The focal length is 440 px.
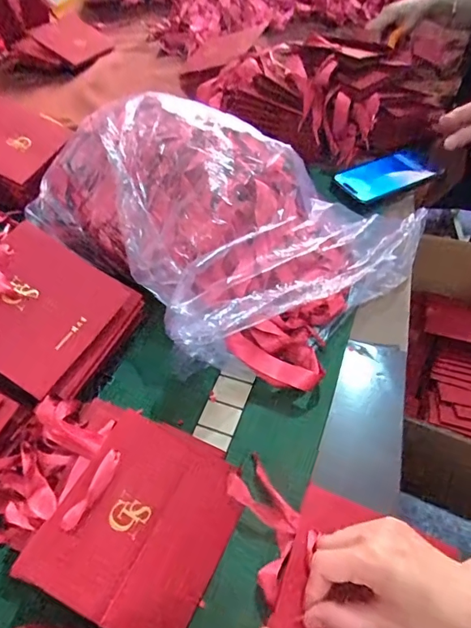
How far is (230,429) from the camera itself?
0.449 meters

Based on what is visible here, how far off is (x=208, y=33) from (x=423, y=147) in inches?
23.65

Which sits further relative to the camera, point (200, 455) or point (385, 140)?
point (385, 140)

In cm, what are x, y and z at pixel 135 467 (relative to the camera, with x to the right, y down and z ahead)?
(-8.4, 12.9, 36.7)

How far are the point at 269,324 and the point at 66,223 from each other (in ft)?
0.986

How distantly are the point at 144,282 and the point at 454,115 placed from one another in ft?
1.329

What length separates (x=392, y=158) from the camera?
2.164 feet

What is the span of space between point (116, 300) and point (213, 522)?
241mm

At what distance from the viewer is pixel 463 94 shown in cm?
89.8

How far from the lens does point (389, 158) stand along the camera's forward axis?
658 mm

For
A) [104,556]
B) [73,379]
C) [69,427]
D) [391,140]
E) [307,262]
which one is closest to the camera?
[104,556]

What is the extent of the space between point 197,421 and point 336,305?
0.204 meters

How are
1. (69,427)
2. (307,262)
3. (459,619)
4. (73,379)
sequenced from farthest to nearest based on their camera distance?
(307,262)
(73,379)
(69,427)
(459,619)

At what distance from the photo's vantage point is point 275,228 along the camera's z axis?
18.25 inches

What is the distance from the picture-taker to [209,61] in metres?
0.844

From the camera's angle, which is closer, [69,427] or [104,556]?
[104,556]

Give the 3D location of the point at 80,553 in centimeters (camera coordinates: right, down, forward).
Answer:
(-11.5, 17.8, 32.6)

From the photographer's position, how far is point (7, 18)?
1.005 m

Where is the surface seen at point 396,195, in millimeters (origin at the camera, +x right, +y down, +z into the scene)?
(230, -170, 626)

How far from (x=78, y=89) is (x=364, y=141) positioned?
58.6 cm

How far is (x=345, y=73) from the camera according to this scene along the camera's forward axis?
1.985 feet

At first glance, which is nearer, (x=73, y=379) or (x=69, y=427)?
(x=69, y=427)

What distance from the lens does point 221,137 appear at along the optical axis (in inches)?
19.50
